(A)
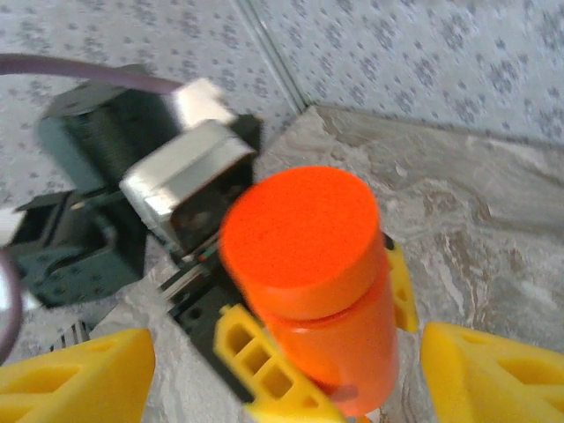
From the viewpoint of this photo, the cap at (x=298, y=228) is 9.9 cm away.
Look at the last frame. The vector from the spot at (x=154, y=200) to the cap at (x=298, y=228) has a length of 5.0 cm.
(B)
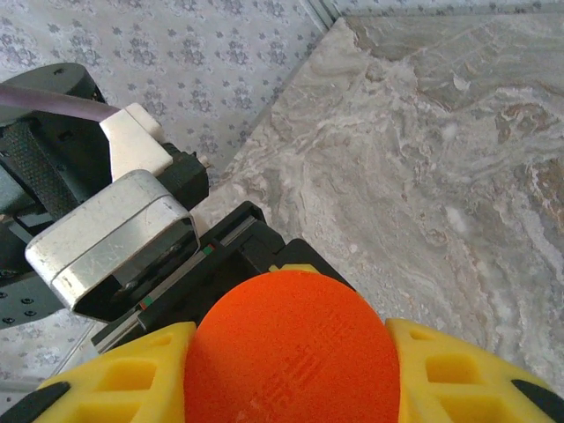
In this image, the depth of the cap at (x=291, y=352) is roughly 7.7 cm.
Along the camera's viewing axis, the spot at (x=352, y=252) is 40.0 cm out.
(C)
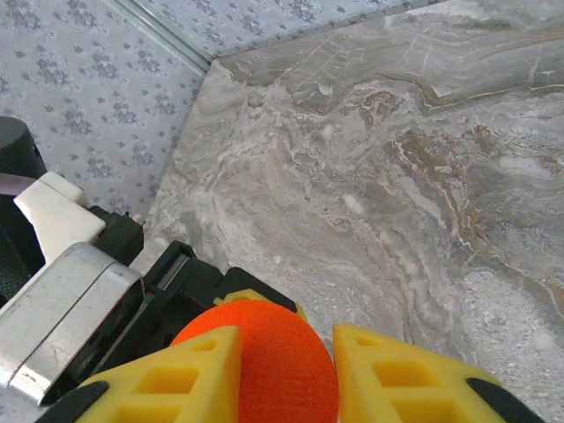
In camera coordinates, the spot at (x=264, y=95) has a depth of 55.6 cm.
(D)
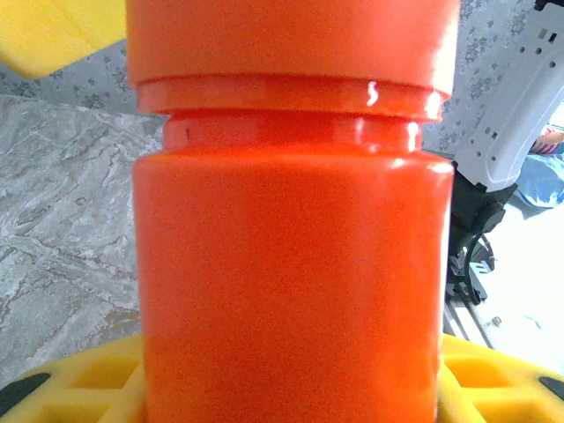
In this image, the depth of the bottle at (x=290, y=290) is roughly 4.9 cm.
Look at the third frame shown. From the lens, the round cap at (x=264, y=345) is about 9.3 cm away.
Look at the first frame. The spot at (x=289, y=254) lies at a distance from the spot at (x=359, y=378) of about 6.8 cm.
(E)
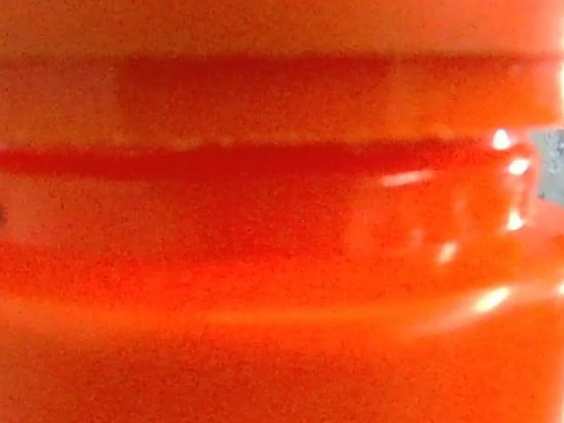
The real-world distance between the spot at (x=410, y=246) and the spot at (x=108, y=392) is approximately 2.6 cm.
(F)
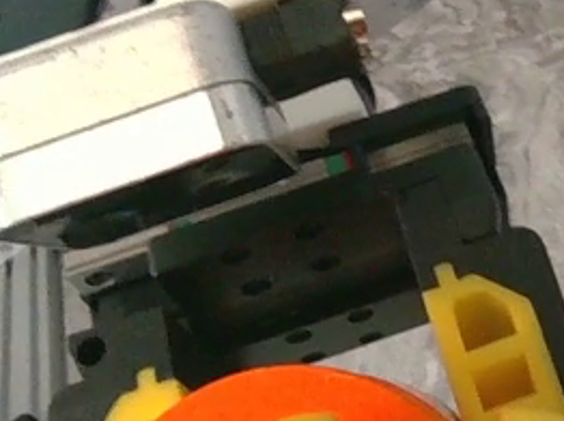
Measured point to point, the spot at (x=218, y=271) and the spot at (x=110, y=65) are 7.2 cm apart.
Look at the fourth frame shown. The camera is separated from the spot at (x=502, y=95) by 37.3 cm.
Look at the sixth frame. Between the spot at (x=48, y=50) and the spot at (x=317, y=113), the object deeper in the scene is the spot at (x=317, y=113).
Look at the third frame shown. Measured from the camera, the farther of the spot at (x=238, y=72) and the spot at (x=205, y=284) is the spot at (x=238, y=72).
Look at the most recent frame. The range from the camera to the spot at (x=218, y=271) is 18.2 cm.
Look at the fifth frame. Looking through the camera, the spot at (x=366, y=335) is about 4.6 cm away.
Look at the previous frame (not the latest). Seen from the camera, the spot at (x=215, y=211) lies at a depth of 4.8 cm.
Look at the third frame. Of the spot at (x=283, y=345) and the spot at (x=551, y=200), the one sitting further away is the spot at (x=551, y=200).
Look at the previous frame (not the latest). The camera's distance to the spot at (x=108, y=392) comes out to 4.4 cm.
